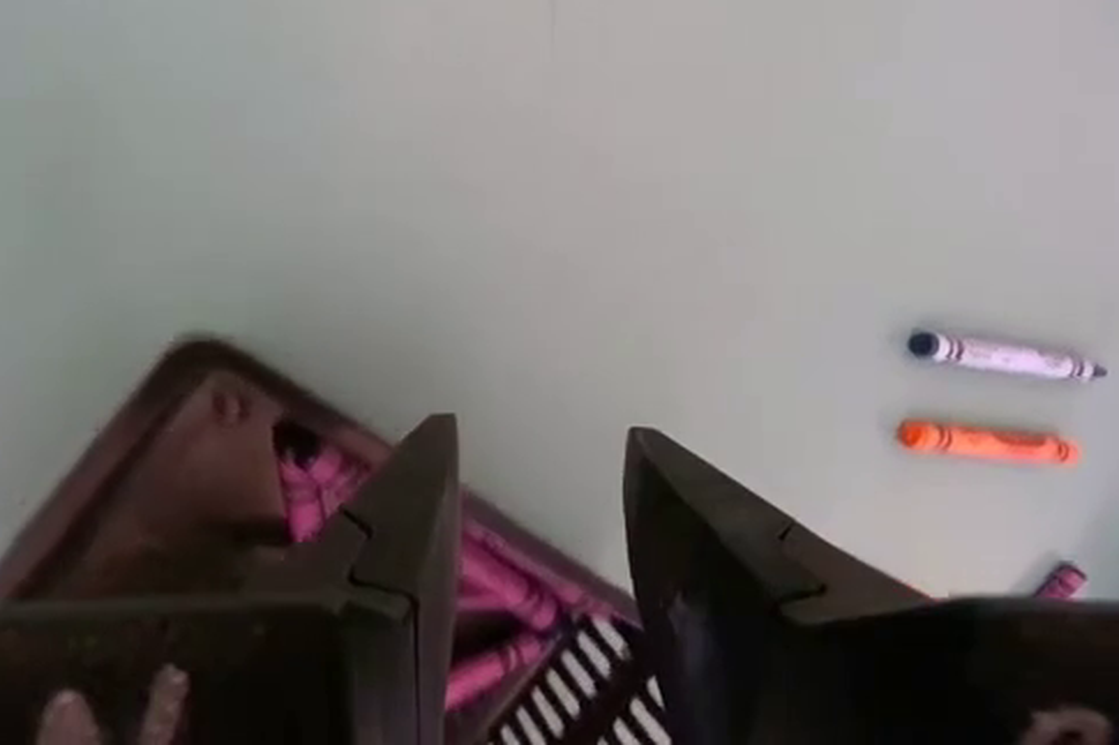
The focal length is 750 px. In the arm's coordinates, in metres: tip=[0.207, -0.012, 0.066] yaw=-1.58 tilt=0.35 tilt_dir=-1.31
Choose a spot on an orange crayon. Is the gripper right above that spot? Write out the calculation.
Orange crayon: at (981, 444)
Going straight down, the gripper lands at: (410, 332)
Error right in the image ≈ 0.194 m
Error up in the image ≈ -0.054 m
Image right, in the arm's axes = (cos(yaw), sin(yaw)) = (cos(-1.58), sin(-1.58)) = (-0.009, -1.000)
Image up, in the arm's axes = (-sin(yaw), cos(yaw)) = (1.000, -0.009)
Move = error right * image right + error up * image up = 0.194 * (-0.009, -1.000) + (-0.054) * (1.000, -0.009) = (-0.056, -0.194) m
New position = tip + move = (0.207, -0.012) + (-0.056, -0.194) = (0.151, -0.206) m
Distance to move = sqrt((-0.056)^2 + (-0.194)^2) = 0.202 m
Lined up (within 0.02 m)? 0.202 >= 0.02, so no
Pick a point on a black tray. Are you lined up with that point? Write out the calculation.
Black tray: at (169, 490)
Going straight down, the gripper lands at: (410, 332)
Error right in the image ≈ -0.057 m
Error up in the image ≈ -0.031 m
Image right, in the arm's axes = (cos(yaw), sin(yaw)) = (cos(-1.58), sin(-1.58)) = (-0.009, -1.000)
Image up, in the arm's axes = (-sin(yaw), cos(yaw)) = (1.000, -0.009)
Move = error right * image right + error up * image up = -0.057 * (-0.009, -1.000) + (-0.031) * (1.000, -0.009) = (-0.030, 0.057) m
New position = tip + move = (0.207, -0.012) + (-0.030, 0.057) = (0.177, 0.045) m
Distance to move = sqrt((-0.030)^2 + 0.057^2) = 0.064 m
Lined up (within 0.02 m)? 0.064 >= 0.02, so no
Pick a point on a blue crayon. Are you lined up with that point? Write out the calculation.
Blue crayon: at (1004, 354)
Going straight down, the gripper lands at: (410, 332)
Error right in the image ≈ 0.194 m
Error up in the image ≈ -0.022 m
Image right, in the arm's axes = (cos(yaw), sin(yaw)) = (cos(-1.58), sin(-1.58)) = (-0.009, -1.000)
Image up, in the arm's axes = (-sin(yaw), cos(yaw)) = (1.000, -0.009)
Move = error right * image right + error up * image up = 0.194 * (-0.009, -1.000) + (-0.022) * (1.000, -0.009) = (-0.024, -0.194) m
New position = tip + move = (0.207, -0.012) + (-0.024, -0.194) = (0.183, -0.206) m
Distance to move = sqrt((-0.024)^2 + (-0.194)^2) = 0.195 m
Lined up (within 0.02 m)? 0.195 >= 0.02, so no
